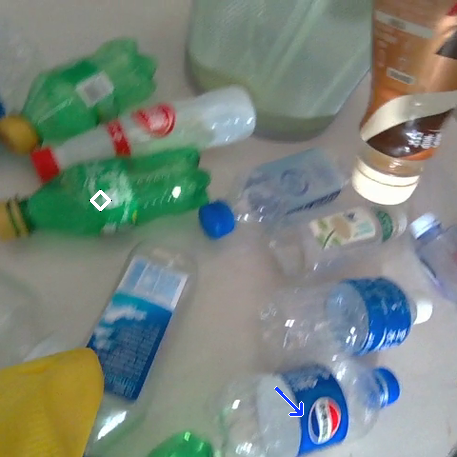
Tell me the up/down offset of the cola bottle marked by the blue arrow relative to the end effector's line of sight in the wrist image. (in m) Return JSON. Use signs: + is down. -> {"down_m": 0.138}
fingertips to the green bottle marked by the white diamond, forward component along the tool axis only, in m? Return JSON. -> {"answer_m": 0.184}
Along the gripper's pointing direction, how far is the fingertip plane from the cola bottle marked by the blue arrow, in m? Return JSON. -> {"answer_m": 0.094}
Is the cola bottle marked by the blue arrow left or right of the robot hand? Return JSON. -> {"answer": "right"}
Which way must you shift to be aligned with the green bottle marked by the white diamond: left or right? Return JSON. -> {"answer": "left"}
